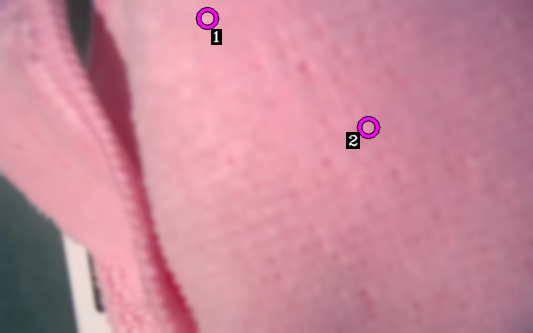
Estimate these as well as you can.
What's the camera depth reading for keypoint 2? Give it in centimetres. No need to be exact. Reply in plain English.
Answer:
The depth is 6 cm.
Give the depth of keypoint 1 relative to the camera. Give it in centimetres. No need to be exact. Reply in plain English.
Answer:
I'd estimate 6 cm.
